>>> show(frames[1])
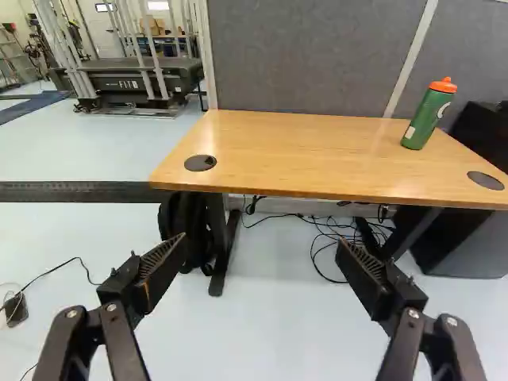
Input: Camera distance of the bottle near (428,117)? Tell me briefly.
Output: 579 mm, roughly.
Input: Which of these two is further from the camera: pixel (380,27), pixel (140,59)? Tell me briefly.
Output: My answer is pixel (140,59).
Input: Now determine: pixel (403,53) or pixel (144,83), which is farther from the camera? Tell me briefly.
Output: Pixel (144,83), I'd say.
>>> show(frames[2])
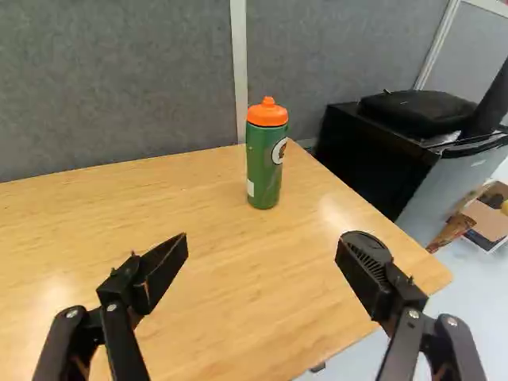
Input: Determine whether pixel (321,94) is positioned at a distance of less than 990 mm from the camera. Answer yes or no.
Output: yes
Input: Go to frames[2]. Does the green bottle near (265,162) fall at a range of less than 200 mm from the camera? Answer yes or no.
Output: no
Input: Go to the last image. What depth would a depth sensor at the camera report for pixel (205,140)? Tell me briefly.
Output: It's roughly 658 mm from the lens.
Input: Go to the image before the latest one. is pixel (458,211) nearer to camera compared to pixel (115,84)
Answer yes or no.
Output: yes
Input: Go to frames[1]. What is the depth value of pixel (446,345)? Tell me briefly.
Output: Roughly 90 mm.
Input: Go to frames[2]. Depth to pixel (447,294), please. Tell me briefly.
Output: It's about 941 mm away.
